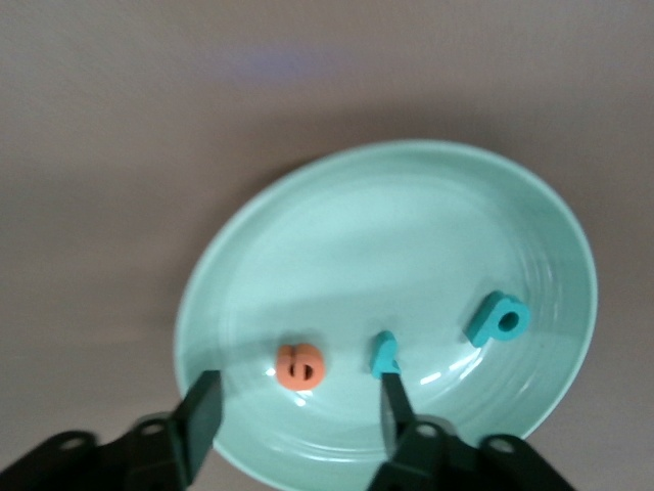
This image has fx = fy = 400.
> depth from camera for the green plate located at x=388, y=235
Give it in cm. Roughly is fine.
Roughly 19 centimeters.
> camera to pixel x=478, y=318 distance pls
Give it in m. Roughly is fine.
Roughly 0.21 meters.
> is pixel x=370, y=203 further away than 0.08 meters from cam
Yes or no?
Yes.
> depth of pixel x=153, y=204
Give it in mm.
Roughly 171 millimeters.
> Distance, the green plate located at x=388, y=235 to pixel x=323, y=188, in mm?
Roughly 41 millimeters.
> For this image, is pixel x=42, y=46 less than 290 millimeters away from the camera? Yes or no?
Yes.
